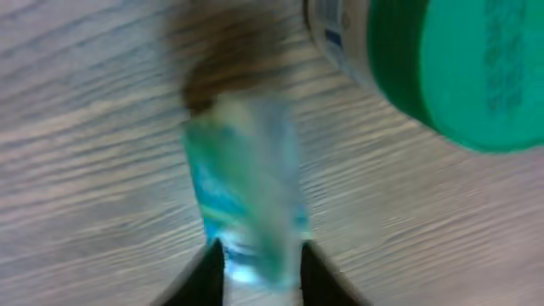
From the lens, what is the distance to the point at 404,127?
0.539 feet

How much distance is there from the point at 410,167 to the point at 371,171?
1.08 inches

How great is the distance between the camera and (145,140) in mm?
144

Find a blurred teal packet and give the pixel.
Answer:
[242, 187]

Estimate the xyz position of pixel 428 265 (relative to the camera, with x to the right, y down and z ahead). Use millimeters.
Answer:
(142, 101, 243)

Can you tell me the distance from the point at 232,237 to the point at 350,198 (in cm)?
10.0

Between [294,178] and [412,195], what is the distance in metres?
0.09

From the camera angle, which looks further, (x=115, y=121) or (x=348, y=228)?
(x=348, y=228)

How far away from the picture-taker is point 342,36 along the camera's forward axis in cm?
8.6

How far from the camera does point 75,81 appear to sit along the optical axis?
0.406 ft

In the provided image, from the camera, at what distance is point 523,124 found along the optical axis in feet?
0.22

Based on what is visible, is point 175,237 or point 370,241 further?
point 370,241

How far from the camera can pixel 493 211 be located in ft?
0.72

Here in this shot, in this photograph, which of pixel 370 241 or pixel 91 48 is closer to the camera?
pixel 91 48

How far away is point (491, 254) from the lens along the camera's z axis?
0.821 feet

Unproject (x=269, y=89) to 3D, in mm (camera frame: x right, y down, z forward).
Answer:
(0, -32, 140)

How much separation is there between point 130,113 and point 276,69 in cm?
7.5

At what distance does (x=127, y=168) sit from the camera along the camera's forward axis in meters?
0.15
